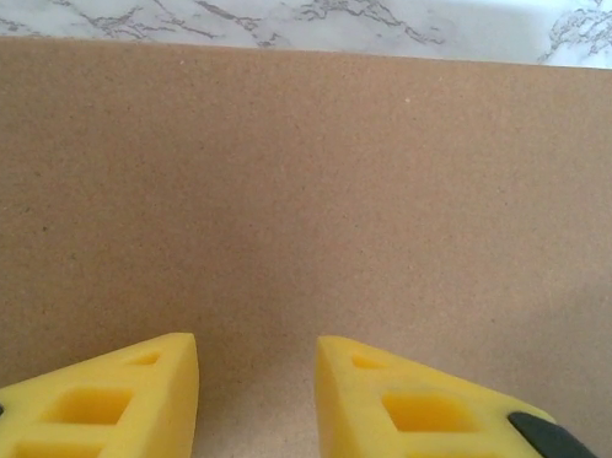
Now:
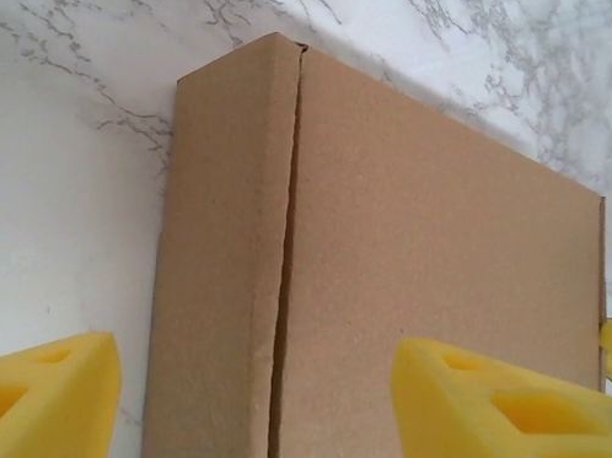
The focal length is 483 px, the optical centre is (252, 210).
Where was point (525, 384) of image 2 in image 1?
on the gripper
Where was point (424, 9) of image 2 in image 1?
out of view
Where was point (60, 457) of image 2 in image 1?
on the gripper
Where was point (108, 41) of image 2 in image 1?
out of view
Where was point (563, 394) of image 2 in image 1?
on the gripper
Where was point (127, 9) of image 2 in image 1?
out of view
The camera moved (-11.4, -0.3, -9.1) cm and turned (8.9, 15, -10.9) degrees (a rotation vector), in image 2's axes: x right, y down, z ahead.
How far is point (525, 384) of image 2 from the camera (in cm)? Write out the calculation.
In image 1: it moves with the camera, so can't triangulate
Depth ≈ 7.2 cm
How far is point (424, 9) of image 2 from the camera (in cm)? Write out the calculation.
In image 1: out of view, so can't triangulate
Depth ≈ 26.1 cm
